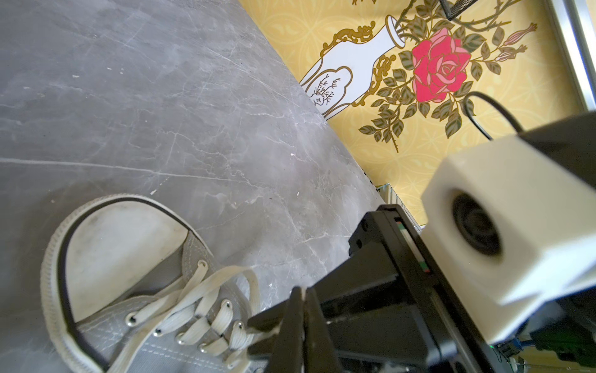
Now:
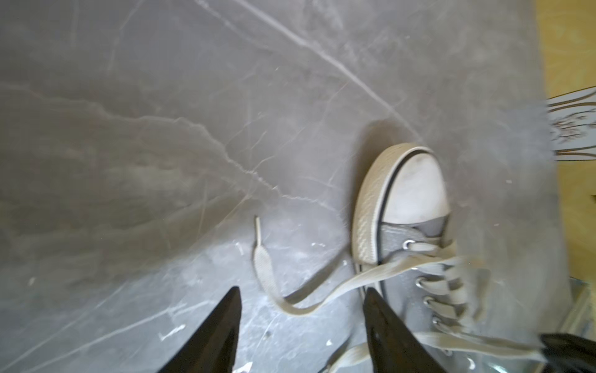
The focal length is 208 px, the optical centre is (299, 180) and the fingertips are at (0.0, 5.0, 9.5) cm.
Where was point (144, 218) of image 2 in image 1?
out of view
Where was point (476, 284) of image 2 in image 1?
[240, 291]
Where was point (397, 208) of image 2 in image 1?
[86, 295]
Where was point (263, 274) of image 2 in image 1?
out of view
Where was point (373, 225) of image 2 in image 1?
[65, 337]
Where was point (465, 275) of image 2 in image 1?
[223, 294]
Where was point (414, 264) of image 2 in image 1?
[142, 338]
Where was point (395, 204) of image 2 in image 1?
[79, 293]
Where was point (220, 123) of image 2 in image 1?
out of view
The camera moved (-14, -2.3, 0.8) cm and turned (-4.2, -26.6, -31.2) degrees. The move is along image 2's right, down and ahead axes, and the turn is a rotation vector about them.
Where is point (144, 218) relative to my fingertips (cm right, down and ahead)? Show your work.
In image 1: out of view, so can't triangulate
Estimated depth ≈ 11.9 cm
Right of the camera ≈ -8.9 cm
Down from the camera ≈ 2.0 cm
From the fingertips = (right, down, depth) - fingertips = (-8.9, 2.0, 11.9) - (0.0, 5.0, 9.5) = (-8.9, -3.0, 2.4) cm
Is that point where the fingertips would close? no
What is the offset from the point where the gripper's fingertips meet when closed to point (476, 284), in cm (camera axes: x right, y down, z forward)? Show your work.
In image 1: (240, 291)
Lens distortion: small
Corrected for the turn = (240, 291) rotated by (4.2, 26.6, 31.2) degrees = (294, 248)
Shift in x = 294 - 476 = -182 px
Pixels from centre = 294 - 299 = -5 px
Depth = (focal length * move right - pixels from centre * move ahead) / shift = (208 * (-14) - (-5) * 0.8) / (-182) = (-2912 - (-4)) / (-182) = -2908 / (-182) = 16.0 cm
Right of the camera ≈ 13.6 cm
Down from the camera ≈ 7.5 cm
From the fingertips = (right, down, depth) - fingertips = (13.6, 7.5, 16.0) - (0.0, 5.0, 9.5) = (13.6, 2.5, 6.5) cm
Is that point where the fingertips would close? no
